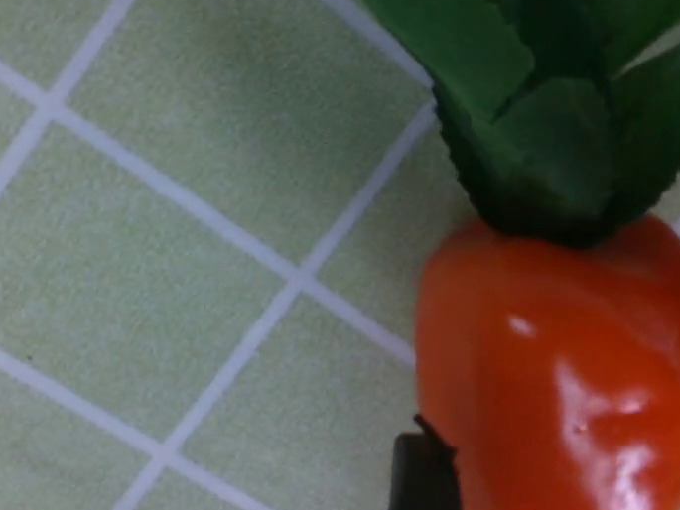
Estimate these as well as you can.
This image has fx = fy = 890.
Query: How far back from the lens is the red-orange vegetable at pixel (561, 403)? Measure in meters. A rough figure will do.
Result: 0.12
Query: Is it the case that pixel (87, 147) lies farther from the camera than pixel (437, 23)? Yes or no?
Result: Yes.
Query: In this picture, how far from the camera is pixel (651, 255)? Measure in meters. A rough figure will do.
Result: 0.12
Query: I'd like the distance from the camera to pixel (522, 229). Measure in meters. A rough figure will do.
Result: 0.12
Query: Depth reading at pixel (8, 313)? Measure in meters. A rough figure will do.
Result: 0.14
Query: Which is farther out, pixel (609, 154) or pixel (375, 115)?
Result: pixel (375, 115)
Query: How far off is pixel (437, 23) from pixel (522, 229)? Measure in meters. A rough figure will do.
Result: 0.04
